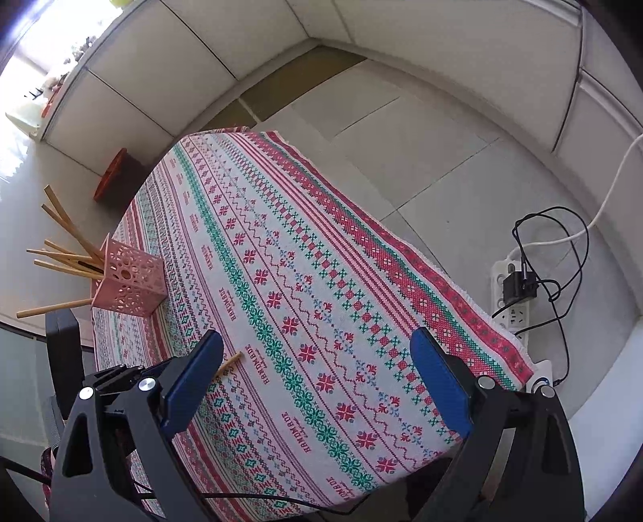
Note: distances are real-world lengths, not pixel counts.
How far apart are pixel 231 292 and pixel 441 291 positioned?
19.6 cm

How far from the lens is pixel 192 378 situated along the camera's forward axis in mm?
74

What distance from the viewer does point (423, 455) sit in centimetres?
12.8

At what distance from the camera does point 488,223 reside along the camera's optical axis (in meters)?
0.383

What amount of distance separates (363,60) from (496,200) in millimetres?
738

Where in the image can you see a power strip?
(518, 318)

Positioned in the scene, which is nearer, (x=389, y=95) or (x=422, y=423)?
(x=422, y=423)

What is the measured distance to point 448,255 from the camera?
1.319ft

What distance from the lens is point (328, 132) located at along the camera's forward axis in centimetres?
61.8

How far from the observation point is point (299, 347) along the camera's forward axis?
0.194 m

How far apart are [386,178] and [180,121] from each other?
0.995m

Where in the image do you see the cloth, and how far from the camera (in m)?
(321, 281), 0.203 m

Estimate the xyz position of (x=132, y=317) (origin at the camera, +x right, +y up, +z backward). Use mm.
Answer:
(-313, -88, -326)

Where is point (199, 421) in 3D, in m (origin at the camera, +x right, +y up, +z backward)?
(-0.131, -0.174, -0.213)

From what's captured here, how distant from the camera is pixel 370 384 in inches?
6.36

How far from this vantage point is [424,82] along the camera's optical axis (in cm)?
54.5

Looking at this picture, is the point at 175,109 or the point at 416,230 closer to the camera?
the point at 416,230

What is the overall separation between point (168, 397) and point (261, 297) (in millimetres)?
165

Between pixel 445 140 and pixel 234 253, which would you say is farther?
pixel 445 140
